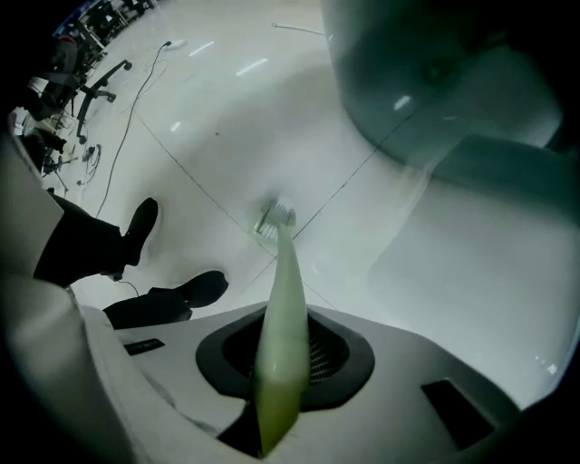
The distance from the camera to the spot at pixel (372, 171) is 486 mm.
The depth of the spot at pixel (384, 205) is 503 mm.
The spot at pixel (224, 130) has a depth from the camera of 437 mm.
Relative to the camera, the spot at pixel (268, 158) sits at a depth of 460 mm.
